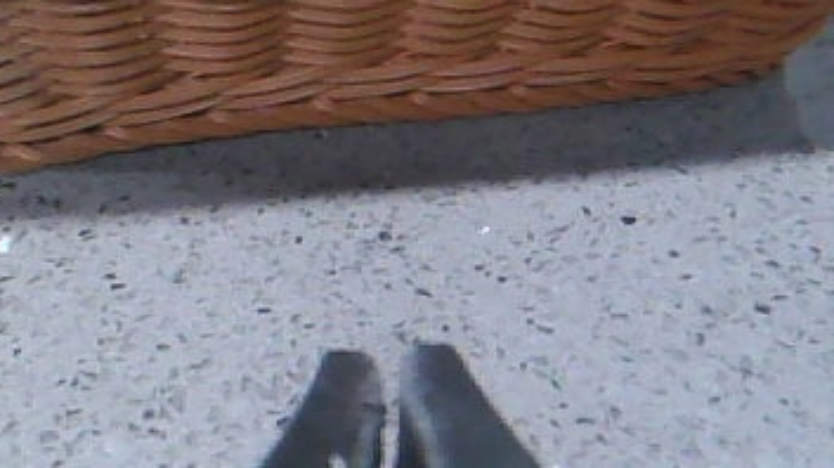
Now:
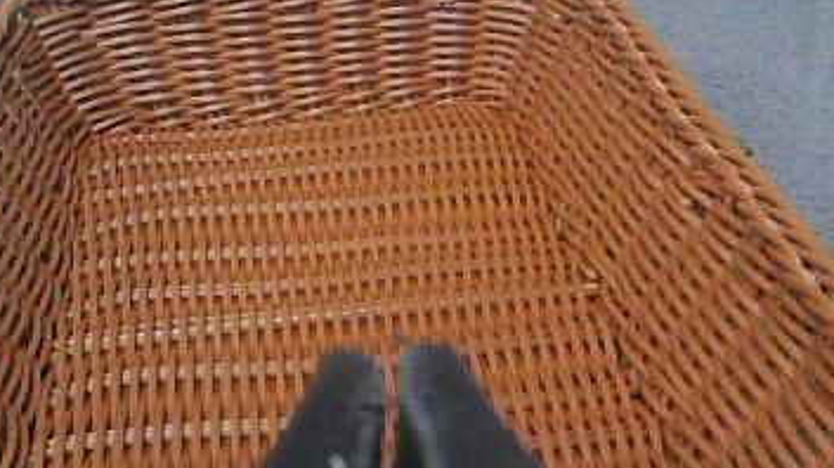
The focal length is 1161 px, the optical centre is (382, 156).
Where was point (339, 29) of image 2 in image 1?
out of view
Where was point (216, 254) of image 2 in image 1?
out of view
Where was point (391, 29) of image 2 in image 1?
out of view
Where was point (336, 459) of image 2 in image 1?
on the gripper
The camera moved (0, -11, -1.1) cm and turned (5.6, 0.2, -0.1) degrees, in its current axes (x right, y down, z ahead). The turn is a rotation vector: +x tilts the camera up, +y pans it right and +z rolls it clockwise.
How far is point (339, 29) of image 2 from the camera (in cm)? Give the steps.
Same point in image 1: out of view, so can't triangulate
Depth by eye ≈ 48.1 cm
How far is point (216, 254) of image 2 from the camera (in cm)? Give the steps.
Same point in image 1: out of view, so can't triangulate
Depth by eye ≈ 39.4 cm
